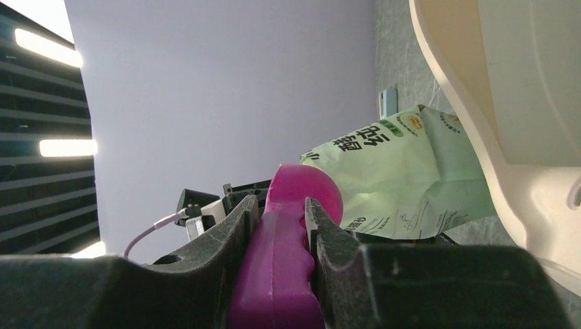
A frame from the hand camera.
Point (52, 122) vs point (208, 75), which is nearer the lens?

Point (208, 75)

Along the viewing direction, how far away is point (458, 179)?

11.6 inches

What's the camera depth reading for point (90, 247)?

95.2 inches

Could you estimate how far point (81, 71) is from the camera?

34.6 inches

What's the distance to point (491, 88) from the camera position?

9.4 inches

What's the camera depth reading for point (186, 185)?

36.3 inches

what's the real distance point (491, 88) to point (90, 247)

116.3 inches

